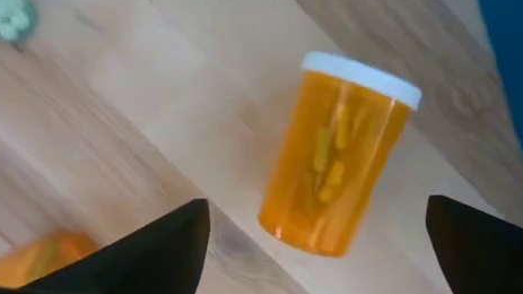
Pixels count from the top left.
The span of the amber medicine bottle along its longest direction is seven centimetres.
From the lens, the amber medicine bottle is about thirteen centimetres away.
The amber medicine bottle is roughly four centimetres across.
